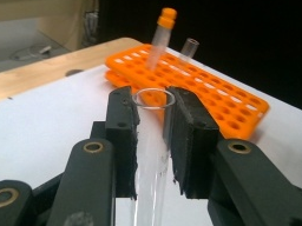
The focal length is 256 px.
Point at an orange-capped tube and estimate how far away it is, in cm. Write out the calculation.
Location: (160, 37)
Endpoints: (151, 70), (170, 9)
Size in the image = √((170 - 151)² + (70 - 9)²) = 64 px
Actual size ≈ 10.1 cm
Distance = focal length × actual size / size in the image = 256 × 10.1 / 64 = 40.4 cm
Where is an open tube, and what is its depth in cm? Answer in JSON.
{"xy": [189, 48], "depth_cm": 35.5}
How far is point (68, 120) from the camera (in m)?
0.353
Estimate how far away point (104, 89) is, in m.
0.429
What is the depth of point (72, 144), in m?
0.319
